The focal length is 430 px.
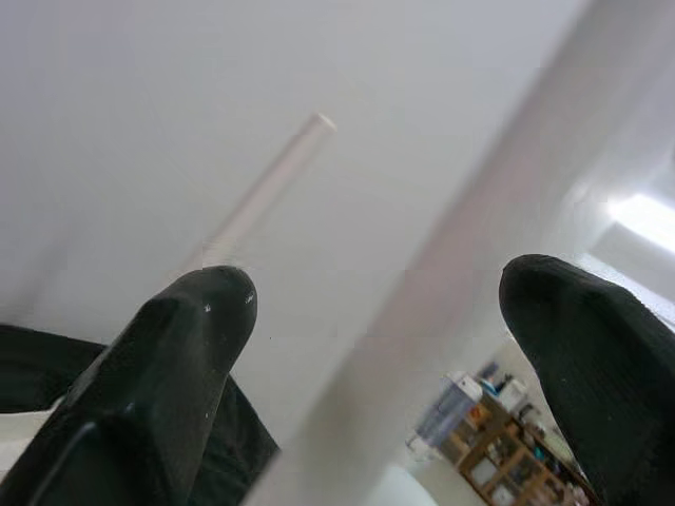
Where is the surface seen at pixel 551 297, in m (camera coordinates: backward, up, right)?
(-0.085, -0.009, 0.041)

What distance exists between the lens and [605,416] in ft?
0.225

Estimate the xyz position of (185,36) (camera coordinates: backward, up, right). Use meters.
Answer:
(-0.451, 0.229, -0.166)

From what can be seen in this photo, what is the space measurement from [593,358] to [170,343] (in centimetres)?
6.8

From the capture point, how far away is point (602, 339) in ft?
0.227

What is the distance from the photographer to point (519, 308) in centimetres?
9.5

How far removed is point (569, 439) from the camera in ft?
0.255

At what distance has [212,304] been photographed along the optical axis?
80mm

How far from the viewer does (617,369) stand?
0.217 feet

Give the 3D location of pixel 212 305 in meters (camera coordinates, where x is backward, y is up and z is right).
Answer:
(-0.080, -0.010, -0.024)

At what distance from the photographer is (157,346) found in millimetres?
62

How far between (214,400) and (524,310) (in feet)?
0.221

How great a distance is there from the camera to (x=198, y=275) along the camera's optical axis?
8.8 cm

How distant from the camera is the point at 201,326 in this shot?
2.89 inches
